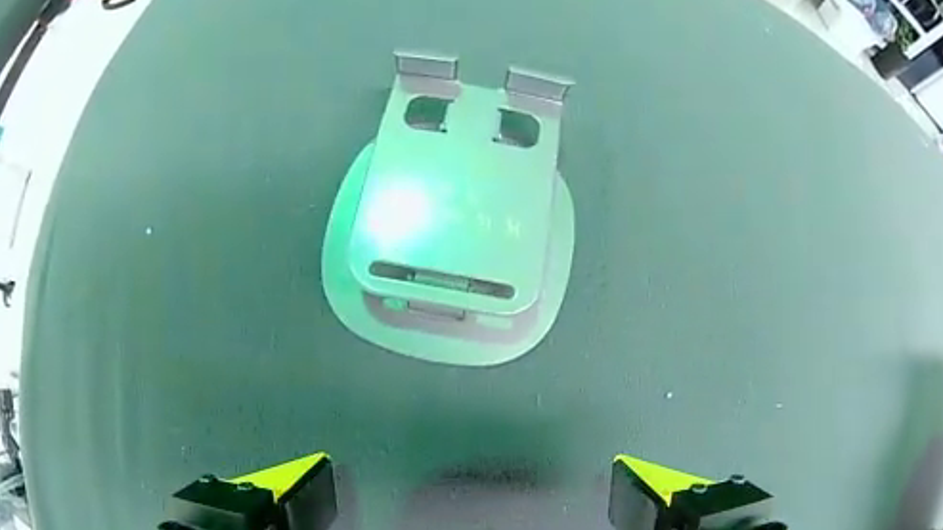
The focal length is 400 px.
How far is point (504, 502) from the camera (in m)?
0.124
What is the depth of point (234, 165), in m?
0.129
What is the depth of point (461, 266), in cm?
11.3
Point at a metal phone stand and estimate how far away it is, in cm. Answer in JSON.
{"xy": [454, 220], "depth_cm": 11.4}
